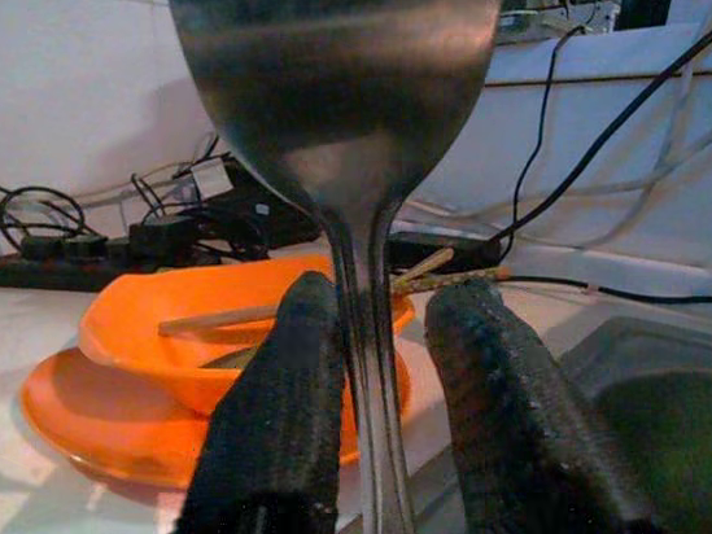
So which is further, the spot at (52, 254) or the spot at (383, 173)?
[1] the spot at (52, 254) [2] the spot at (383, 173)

[1]

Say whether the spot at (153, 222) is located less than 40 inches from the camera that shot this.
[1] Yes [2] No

[1]

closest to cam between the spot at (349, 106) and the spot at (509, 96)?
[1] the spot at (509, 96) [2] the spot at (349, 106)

[2]

